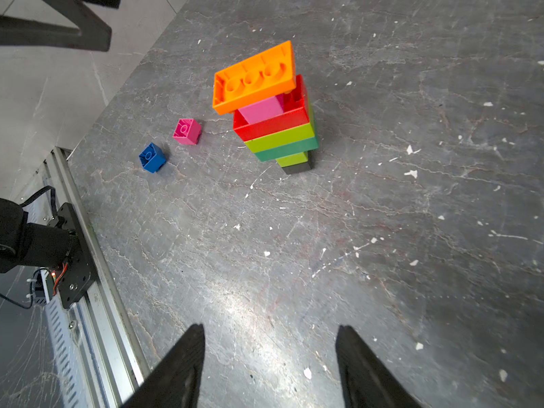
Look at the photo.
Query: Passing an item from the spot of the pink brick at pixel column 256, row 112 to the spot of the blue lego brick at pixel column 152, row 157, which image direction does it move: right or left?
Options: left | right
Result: left
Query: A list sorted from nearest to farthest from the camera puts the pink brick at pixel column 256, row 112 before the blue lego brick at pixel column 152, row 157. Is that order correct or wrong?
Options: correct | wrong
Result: correct
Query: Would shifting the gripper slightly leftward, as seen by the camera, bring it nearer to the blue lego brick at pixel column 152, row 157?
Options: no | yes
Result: yes
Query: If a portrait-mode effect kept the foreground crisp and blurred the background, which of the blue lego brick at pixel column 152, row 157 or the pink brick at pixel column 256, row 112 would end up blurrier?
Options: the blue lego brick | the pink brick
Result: the blue lego brick
